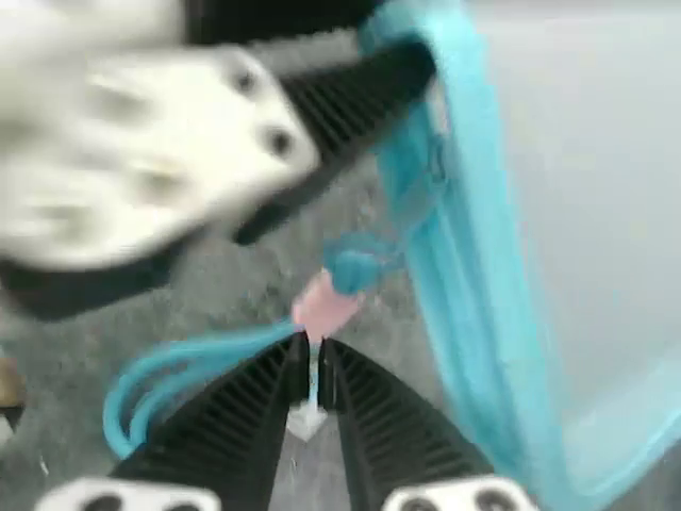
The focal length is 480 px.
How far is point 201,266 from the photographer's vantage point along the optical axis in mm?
188

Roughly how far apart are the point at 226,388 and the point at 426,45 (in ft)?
0.271

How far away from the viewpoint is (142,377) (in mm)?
178

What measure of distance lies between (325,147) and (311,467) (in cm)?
14.0

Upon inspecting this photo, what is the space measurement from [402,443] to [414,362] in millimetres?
102

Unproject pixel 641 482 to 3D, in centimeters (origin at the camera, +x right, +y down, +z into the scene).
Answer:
(11.3, 8.9, 18.7)

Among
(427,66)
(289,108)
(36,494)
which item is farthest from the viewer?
(36,494)

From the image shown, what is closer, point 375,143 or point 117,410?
point 375,143

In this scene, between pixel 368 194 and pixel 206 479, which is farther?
pixel 368 194

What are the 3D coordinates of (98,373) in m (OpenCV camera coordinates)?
(-0.093, 0.043, 0.178)

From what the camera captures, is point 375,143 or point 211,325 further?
point 211,325

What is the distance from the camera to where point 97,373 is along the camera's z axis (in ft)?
0.586

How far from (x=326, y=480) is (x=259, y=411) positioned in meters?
0.098

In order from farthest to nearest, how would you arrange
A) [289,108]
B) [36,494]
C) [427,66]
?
[36,494]
[427,66]
[289,108]

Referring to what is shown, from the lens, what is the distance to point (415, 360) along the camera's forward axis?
187mm

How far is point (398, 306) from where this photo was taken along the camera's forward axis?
19.0cm

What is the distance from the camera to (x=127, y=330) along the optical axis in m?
0.182

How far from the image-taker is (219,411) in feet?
0.307

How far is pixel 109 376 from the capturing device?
0.178 meters

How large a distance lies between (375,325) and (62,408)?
0.119 meters

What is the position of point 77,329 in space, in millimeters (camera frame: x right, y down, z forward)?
(-102, 28, 181)

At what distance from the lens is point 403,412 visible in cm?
9.5

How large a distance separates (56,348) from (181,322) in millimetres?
46
